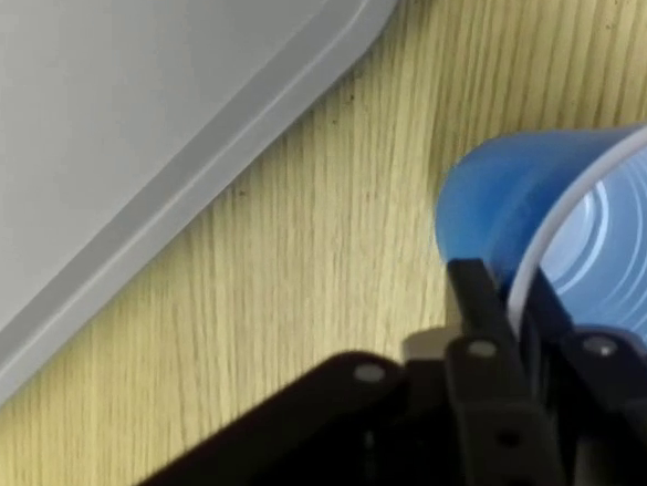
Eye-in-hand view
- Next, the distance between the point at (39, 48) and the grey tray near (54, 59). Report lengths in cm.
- Best guess: 0.6cm.
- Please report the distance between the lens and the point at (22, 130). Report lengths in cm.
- 28.9cm, roughly.
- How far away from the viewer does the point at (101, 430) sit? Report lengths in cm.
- Maybe 32.6cm.
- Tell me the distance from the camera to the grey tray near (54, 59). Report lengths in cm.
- Roughly 28.0cm from the viewpoint.
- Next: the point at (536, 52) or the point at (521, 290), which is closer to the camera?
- Closer: the point at (521, 290)
